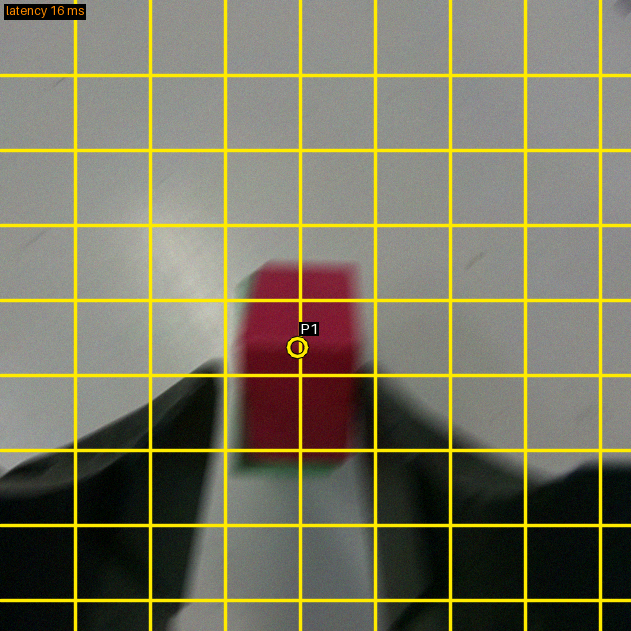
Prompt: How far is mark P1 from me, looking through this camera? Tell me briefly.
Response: I'd say 0.130 m.

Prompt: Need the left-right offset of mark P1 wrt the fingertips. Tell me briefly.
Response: 0.004 m right, approximately.

